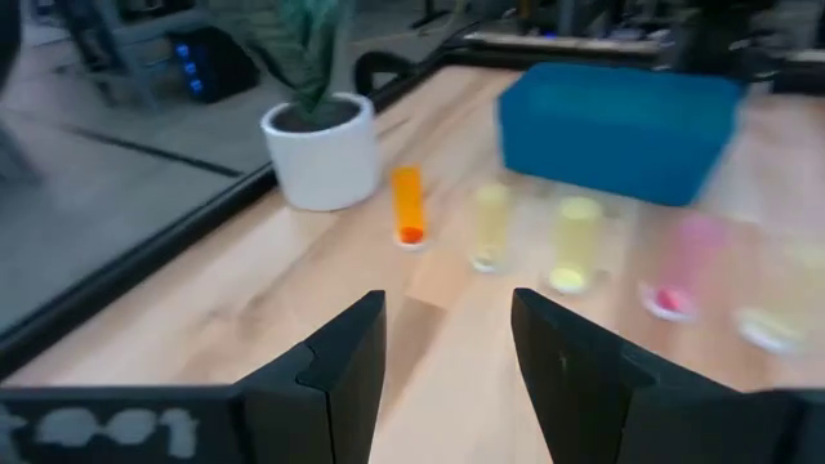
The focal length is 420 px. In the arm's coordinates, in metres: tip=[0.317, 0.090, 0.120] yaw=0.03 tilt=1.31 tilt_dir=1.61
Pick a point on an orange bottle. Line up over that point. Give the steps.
Orange bottle: at (406, 205)
Spot straight below the gripper: below the image
Gap right in the image ≈ -0.022 m
Gap up in the image ≈ 0.195 m
Image right, in the arm's axes = (cos(yaw), sin(yaw)) = (cos(0.03), sin(0.03)) = (1.000, 0.030)
Image up, in the arm's axes = (-sin(yaw), cos(yaw)) = (-0.030, 1.000)
Move = gap right * image right + gap up * image up = -0.022 * (1.000, 0.030) + 0.195 * (-0.030, 1.000) = (-0.028, 0.194) m
New position = tip + move = (0.317, 0.090) + (-0.028, 0.194) = (0.289, 0.284) m
Length of the move = sqrt((-0.028)^2 + 0.194^2) = 0.196 m
Already lined up (within 0.02 m)? 0.196 >= 0.02, so no
